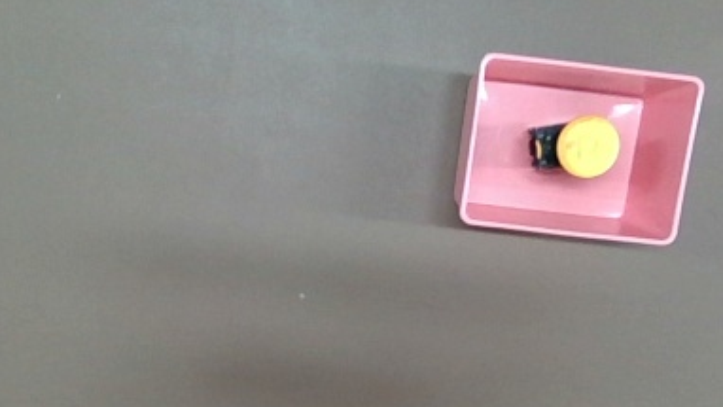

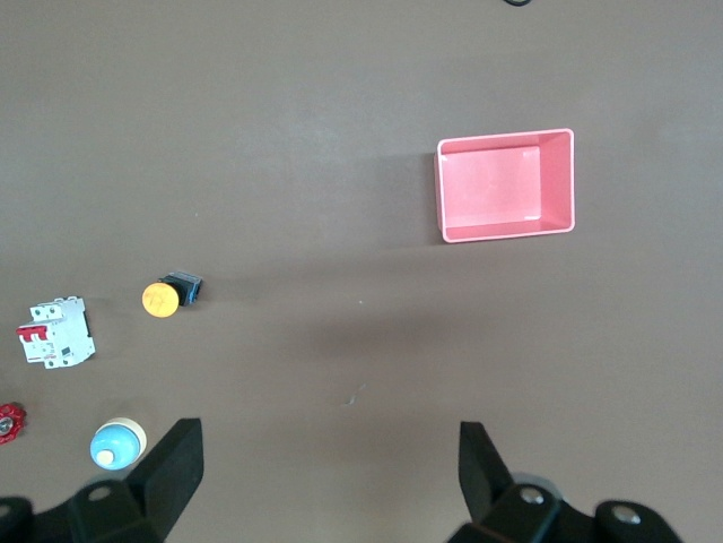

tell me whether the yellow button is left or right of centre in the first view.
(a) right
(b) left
a
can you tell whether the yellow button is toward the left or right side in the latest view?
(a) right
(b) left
b
